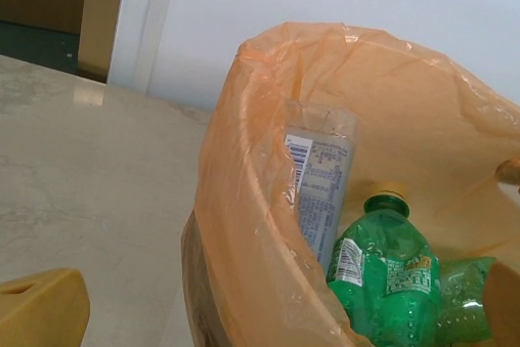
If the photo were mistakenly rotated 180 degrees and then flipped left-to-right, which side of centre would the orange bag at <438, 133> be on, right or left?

right

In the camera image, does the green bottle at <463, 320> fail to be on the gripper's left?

yes

